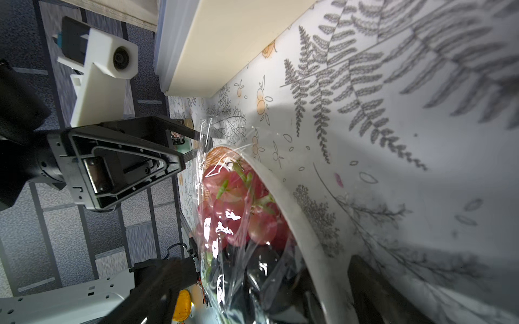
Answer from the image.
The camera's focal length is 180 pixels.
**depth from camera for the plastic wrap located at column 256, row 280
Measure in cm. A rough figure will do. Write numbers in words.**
Ten centimetres.

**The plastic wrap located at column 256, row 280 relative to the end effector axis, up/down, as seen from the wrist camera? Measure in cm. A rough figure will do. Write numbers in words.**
Down by one centimetre.

